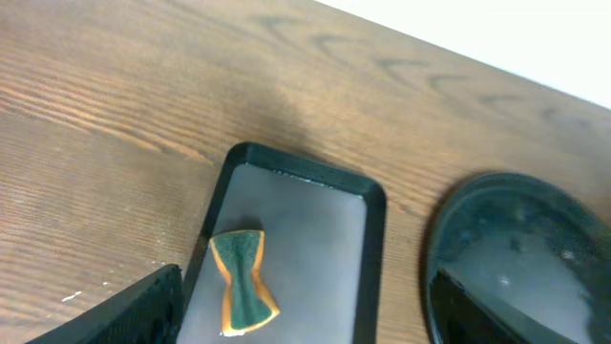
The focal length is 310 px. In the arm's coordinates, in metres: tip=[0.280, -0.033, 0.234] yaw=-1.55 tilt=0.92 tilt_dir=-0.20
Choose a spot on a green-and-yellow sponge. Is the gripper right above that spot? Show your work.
Green-and-yellow sponge: at (249, 305)
Spot straight below the gripper: (240, 303)
Gap right in the picture ≈ 0.008 m
Gap up in the picture ≈ -0.001 m
Picture right, in the arm's axes = (cos(yaw), sin(yaw)) = (cos(-1.55), sin(-1.55)) = (0.021, -1.000)
Picture up, in the arm's axes = (-sin(yaw), cos(yaw)) = (1.000, 0.021)
Move = gap right × picture right + gap up × picture up = 0.008 × (0.021, -1.000) + (-0.001) × (1.000, 0.021) = (-0.001, -0.008) m
New position = tip + move = (0.280, -0.033) + (-0.001, -0.008) = (0.279, -0.041) m
Length of the move = √((-0.001)² + (-0.008)²) = 0.008 m
Lined up (within 0.02 m)? 0.008 < 0.02, so yes
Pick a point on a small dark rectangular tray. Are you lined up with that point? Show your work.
Small dark rectangular tray: at (284, 195)
Spot straight below the gripper: (240, 303)
Gap right in the picture ≈ 0.042 m
Gap up in the picture ≈ 0.119 m
Picture right, in the arm's axes = (cos(yaw), sin(yaw)) = (cos(-1.55), sin(-1.55)) = (0.021, -1.000)
Picture up, in the arm's axes = (-sin(yaw), cos(yaw)) = (1.000, 0.021)
Move = gap right × picture right + gap up × picture up = 0.042 × (0.021, -1.000) + 0.119 × (1.000, 0.021) = (0.120, -0.040) m
New position = tip + move = (0.280, -0.033) + (0.120, -0.040) = (0.400, -0.073) m
Length of the move = √(0.120² + (-0.040)²) = 0.126 m
Lined up (within 0.02 m)? 0.126 ≥ 0.02, so no
